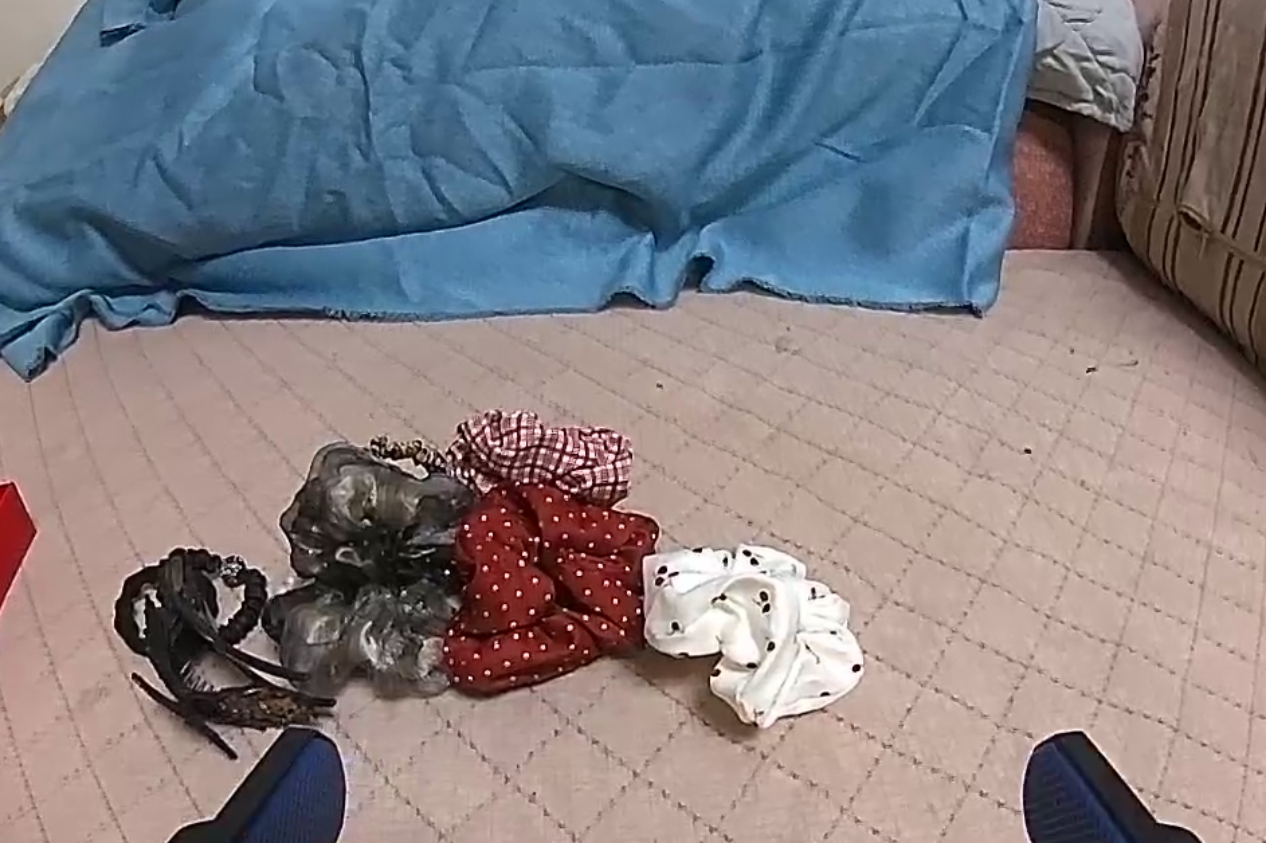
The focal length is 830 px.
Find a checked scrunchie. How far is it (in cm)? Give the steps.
Pixel: (547, 451)
Edge pixels: (452, 445), (633, 467)
Apparent size = sqrt((633 - 452)^2 + (467 - 445)^2) = 182 px
True size ≈ 7.7 cm
Depth = focal length * true size / apparent size = 830 * 7.7 / 182 = 35.1 cm
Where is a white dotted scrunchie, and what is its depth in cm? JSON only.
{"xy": [761, 632], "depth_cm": 28.0}
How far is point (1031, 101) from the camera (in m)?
0.612
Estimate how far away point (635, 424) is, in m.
0.448
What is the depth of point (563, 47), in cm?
51.5
